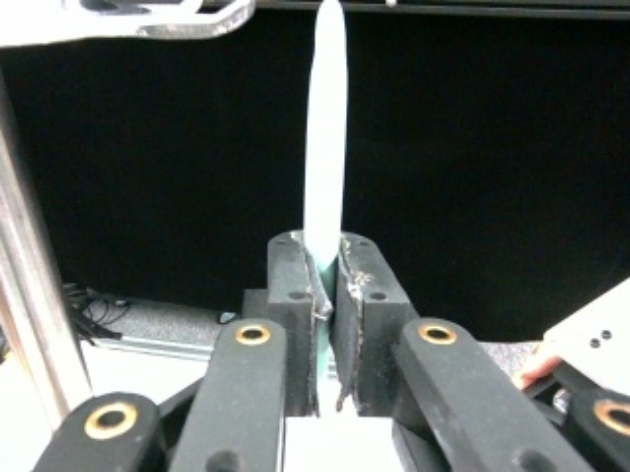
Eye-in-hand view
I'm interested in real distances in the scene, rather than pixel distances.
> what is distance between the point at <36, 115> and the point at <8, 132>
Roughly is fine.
115 centimetres
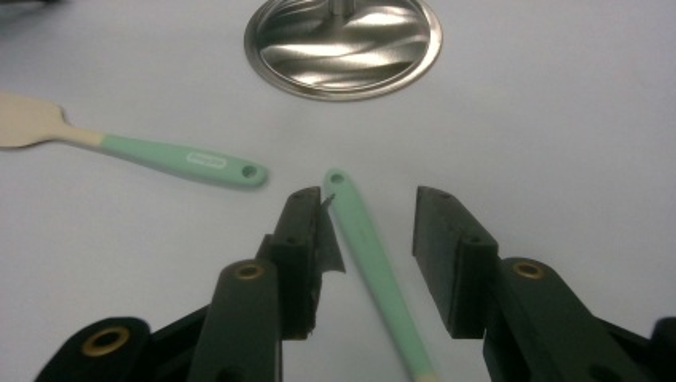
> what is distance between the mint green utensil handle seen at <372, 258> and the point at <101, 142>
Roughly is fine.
18 centimetres
